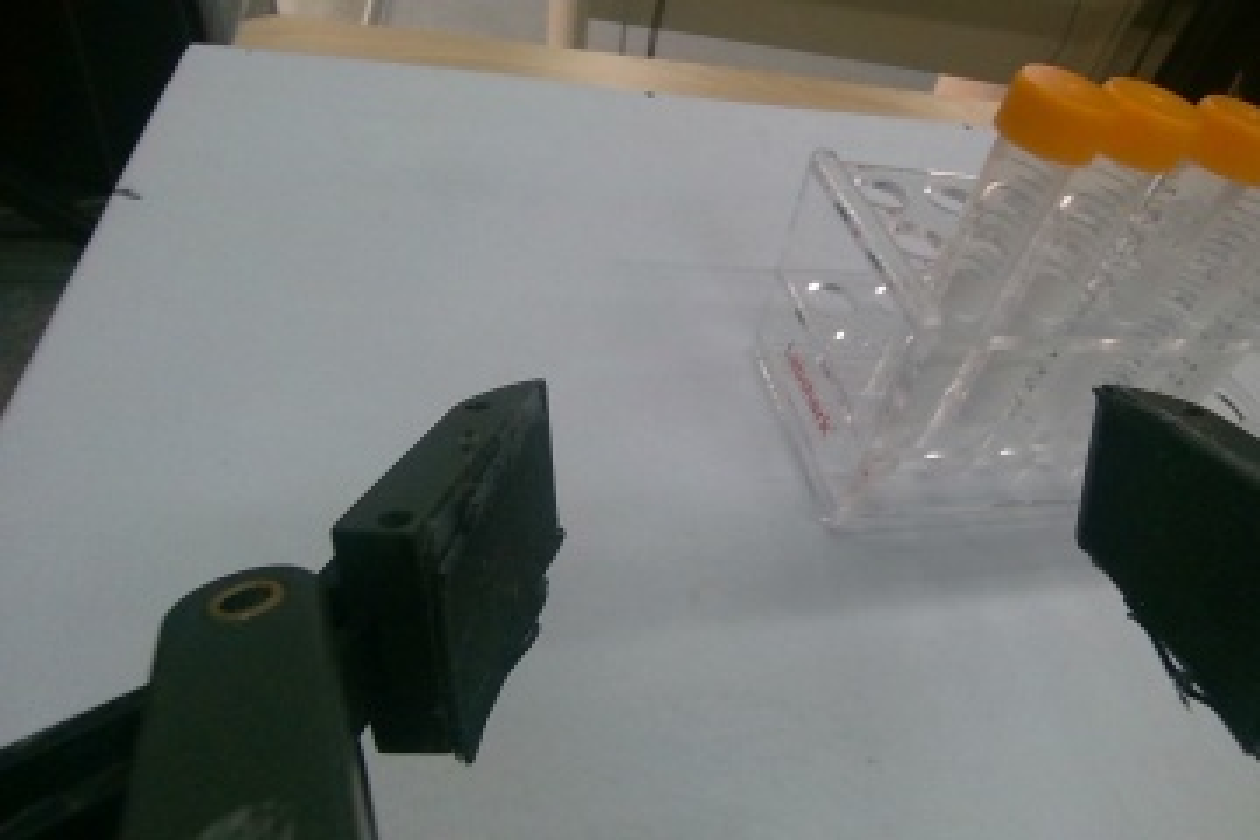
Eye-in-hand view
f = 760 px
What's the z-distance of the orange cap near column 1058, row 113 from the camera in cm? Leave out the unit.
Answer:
14
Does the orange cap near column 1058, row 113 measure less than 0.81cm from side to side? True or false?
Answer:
False
